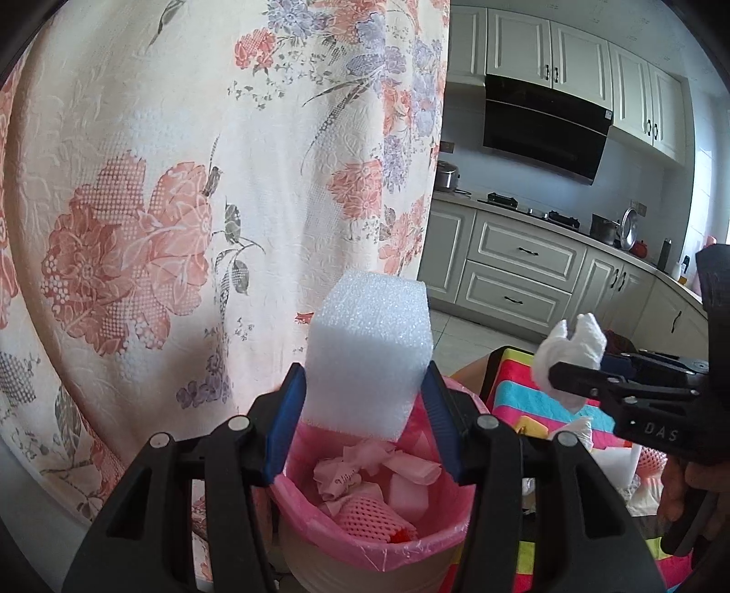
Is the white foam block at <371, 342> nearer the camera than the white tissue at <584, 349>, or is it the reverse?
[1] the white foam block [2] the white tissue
1
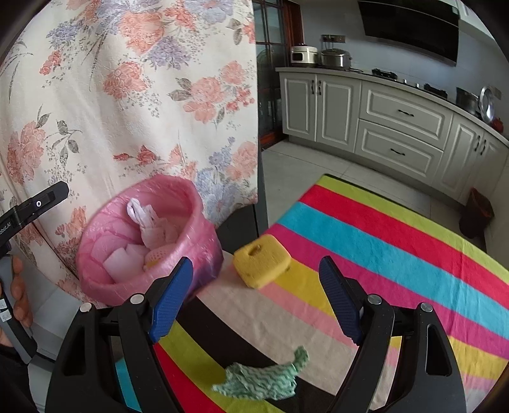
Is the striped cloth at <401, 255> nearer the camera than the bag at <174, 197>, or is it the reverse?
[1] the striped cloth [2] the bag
1
